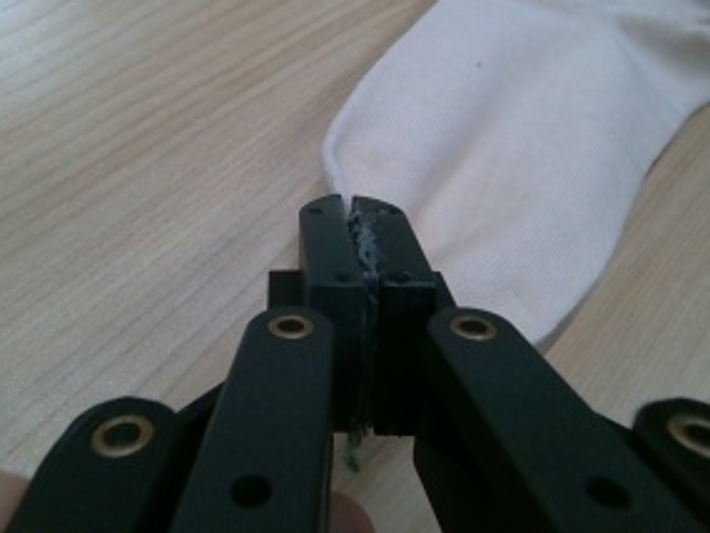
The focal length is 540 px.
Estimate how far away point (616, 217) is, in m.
0.139
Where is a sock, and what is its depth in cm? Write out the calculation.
Pixel: (511, 115)
Opposite edges: (427, 14), (646, 170)
Apparent span = sqrt((646 - 427)^2 + (170 - 14)^2) = 269 px
True span: about 7.8 cm
Distance = focal length * true span / apparent span = 540 * 7.8 / 269 = 15.7 cm
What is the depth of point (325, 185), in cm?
13.1
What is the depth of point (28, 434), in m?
0.100
